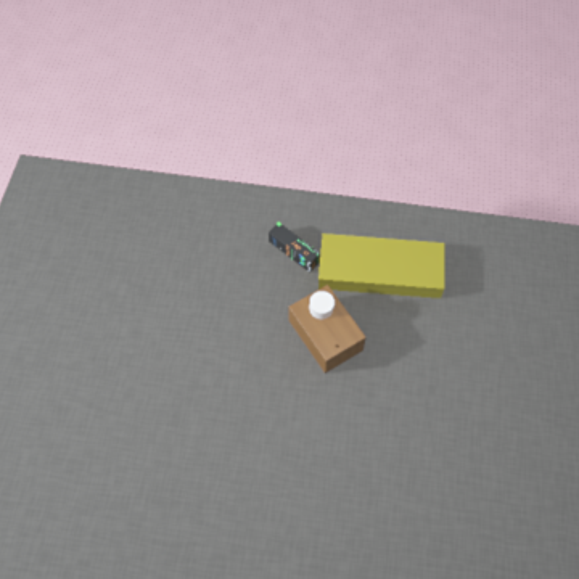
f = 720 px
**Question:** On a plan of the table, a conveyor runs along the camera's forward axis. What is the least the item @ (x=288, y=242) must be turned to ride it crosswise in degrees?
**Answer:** ~41 degrees

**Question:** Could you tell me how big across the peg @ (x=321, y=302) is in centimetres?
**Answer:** ~2.7 cm

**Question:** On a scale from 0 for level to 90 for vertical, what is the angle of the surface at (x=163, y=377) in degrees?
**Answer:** ~0 degrees

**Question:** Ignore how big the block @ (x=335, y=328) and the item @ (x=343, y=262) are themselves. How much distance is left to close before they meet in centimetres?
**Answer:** ~1.3 cm

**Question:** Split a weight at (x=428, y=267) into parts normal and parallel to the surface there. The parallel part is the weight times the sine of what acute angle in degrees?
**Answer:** ~0 degrees

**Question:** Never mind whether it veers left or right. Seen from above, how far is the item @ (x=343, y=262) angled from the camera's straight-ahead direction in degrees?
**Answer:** ~83 degrees

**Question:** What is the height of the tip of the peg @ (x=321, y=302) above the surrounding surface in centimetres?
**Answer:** ~1.6 cm

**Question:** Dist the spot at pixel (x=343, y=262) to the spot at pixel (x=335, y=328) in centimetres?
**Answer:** ~9.3 cm

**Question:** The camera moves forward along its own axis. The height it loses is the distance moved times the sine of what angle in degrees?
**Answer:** ~62 degrees

